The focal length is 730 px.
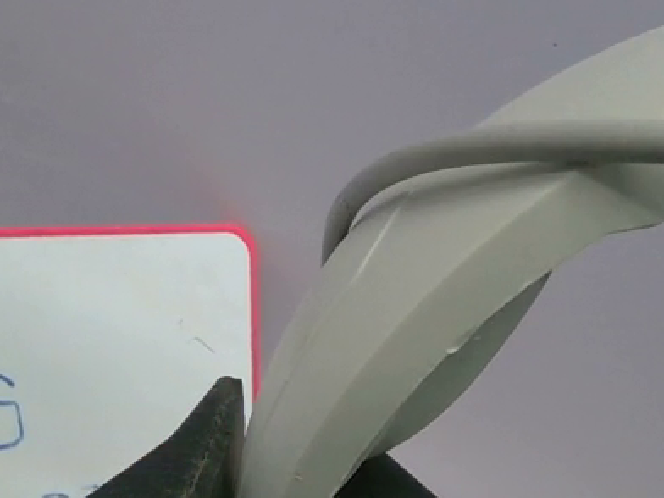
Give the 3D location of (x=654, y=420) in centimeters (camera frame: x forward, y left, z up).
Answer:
(61.6, -27.4, -14.6)

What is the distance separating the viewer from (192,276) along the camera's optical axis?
0.522m

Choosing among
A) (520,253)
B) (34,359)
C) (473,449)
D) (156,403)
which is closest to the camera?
(520,253)

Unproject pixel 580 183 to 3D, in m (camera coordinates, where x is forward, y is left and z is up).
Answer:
(0.071, -0.024, 0.006)

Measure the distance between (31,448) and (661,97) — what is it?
1.554ft

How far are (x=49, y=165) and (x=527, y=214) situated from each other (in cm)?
52.2

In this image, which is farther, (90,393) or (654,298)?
(654,298)

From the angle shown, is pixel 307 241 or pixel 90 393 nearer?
pixel 90 393

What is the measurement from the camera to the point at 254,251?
0.551 m

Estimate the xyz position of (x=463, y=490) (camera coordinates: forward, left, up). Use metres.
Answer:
(0.697, -0.127, -0.234)

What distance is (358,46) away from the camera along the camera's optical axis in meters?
0.462

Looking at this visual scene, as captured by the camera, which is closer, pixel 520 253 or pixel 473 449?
pixel 520 253

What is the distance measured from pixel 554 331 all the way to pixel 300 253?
0.680 feet

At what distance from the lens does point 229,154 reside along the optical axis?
51.6 centimetres

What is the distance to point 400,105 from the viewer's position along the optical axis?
48.0 centimetres

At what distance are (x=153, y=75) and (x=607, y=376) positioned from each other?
419mm

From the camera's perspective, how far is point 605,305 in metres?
0.552

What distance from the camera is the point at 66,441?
0.473 meters

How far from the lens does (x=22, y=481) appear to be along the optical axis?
1.502ft

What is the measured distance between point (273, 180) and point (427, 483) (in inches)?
13.83

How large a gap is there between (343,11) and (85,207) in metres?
0.245

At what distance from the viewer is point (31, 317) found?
1.510 ft

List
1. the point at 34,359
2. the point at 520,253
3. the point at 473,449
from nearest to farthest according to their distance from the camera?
the point at 520,253
the point at 34,359
the point at 473,449
